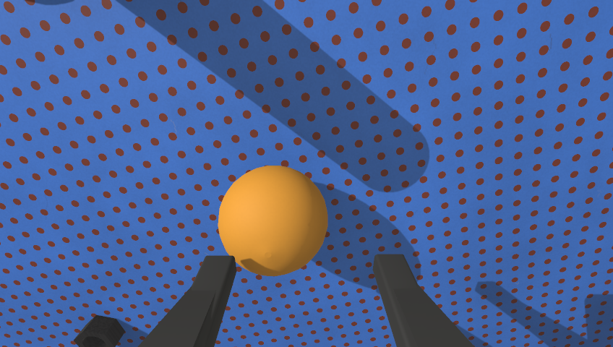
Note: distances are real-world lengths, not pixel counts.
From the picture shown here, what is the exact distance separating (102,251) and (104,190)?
0.04m

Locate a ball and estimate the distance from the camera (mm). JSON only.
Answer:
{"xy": [272, 220], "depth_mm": 87}

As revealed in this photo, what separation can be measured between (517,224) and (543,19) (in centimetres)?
9.2

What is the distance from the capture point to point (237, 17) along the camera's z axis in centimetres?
9.9

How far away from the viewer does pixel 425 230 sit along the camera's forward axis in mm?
138

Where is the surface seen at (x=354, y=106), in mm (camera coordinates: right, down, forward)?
(20, -28, 112)

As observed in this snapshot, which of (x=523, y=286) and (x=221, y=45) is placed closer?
(x=221, y=45)

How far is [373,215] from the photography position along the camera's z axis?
13.4 centimetres

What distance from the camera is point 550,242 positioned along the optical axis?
0.464 ft

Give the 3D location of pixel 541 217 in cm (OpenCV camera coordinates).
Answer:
(11.7, 2.2, 13.5)

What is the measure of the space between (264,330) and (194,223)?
3.24 inches

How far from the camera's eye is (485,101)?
112 millimetres

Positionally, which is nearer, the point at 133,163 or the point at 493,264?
the point at 133,163

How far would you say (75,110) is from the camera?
0.11m

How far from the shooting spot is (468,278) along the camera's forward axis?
0.494 feet

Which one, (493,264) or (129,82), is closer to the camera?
(129,82)

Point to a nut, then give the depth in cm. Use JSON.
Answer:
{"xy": [101, 330], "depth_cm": 15.1}

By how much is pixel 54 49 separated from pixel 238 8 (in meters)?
0.07

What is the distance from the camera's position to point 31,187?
0.12 m
